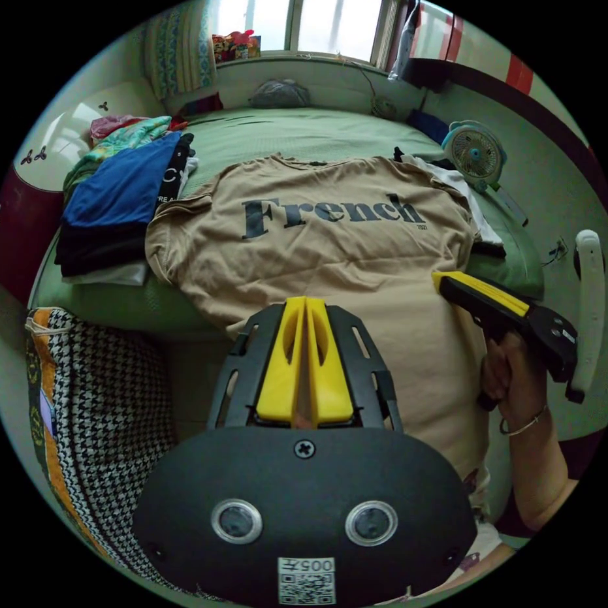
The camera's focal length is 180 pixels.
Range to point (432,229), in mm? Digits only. 324
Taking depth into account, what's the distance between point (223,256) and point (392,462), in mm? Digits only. 326
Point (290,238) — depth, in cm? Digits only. 30.1
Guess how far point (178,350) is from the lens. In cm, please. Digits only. 65.2
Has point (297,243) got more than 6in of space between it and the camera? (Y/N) Y
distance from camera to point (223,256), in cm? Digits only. 28.8
